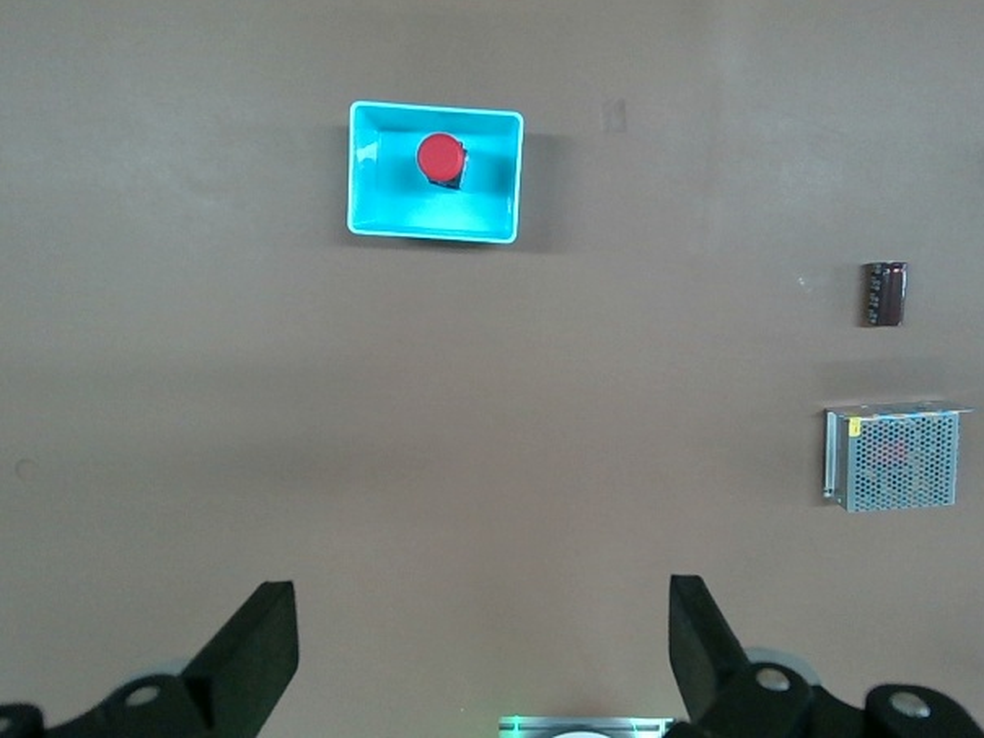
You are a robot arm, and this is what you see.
Your fingertips get to the red button if you move the hand 6.0 cm left, 19.3 cm up and 36.8 cm forward.
